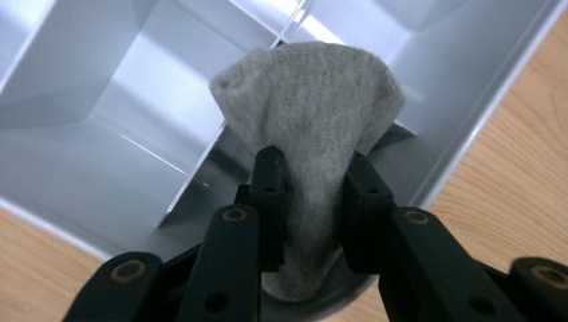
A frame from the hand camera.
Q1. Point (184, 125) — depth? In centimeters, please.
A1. around 14.7 centimeters

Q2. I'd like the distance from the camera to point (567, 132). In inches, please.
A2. around 6.9 inches

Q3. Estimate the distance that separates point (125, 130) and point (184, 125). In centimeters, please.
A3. around 2.9 centimeters

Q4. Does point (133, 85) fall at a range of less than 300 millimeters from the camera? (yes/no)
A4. yes

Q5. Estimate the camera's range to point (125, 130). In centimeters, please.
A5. around 14.3 centimeters

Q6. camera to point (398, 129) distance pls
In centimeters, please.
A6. around 10.1 centimeters

